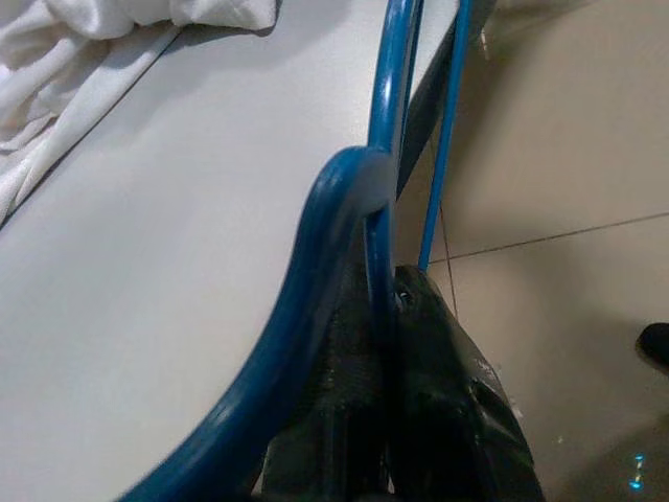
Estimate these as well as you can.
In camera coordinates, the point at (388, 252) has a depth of 7.0 centimeters.
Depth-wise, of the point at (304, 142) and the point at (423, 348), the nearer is the point at (423, 348).
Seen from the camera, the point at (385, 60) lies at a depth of 6.7 centimeters.
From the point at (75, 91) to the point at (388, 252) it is 21.8 centimeters.
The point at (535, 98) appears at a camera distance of 92.2 centimeters.
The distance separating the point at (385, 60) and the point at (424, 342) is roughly 4.4 centimeters.
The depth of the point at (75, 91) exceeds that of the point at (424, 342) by 15.1 centimeters.
